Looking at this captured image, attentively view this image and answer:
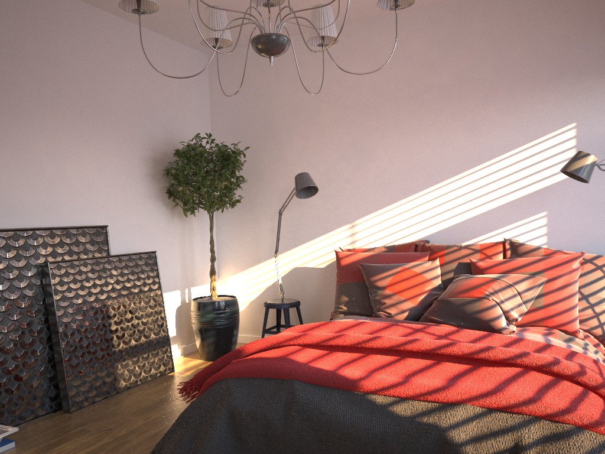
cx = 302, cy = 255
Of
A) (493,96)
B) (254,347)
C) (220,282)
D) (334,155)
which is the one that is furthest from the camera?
(220,282)

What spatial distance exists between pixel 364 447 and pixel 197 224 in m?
3.35

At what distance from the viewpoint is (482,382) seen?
7.27 ft

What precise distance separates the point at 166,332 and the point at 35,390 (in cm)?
116

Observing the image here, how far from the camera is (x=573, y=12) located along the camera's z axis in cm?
379

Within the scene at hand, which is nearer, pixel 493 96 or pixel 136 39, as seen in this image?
pixel 493 96

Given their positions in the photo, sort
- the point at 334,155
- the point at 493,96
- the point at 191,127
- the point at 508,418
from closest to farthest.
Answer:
the point at 508,418 → the point at 493,96 → the point at 334,155 → the point at 191,127

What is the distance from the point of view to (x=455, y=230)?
429cm

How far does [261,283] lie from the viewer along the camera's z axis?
5.18 meters

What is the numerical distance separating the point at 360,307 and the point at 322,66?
2.26 metres

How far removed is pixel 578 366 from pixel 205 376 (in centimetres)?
191

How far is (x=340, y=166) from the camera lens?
15.4 feet

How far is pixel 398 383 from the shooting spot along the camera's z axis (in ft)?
7.55

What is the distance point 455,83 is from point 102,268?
3.10 m

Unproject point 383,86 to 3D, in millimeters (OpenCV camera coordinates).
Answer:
(689, -1444, 4468)

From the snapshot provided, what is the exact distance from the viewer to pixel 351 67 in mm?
4584

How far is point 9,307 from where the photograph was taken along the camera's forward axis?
3.28m

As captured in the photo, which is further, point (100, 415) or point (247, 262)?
point (247, 262)

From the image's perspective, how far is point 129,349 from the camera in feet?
13.1

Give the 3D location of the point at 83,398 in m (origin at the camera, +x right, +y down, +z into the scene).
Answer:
(-1.50, 0.97, 3.57)

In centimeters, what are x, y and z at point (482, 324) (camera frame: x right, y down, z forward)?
(108, 41, 314)

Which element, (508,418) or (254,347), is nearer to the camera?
(508,418)

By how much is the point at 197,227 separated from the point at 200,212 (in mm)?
161
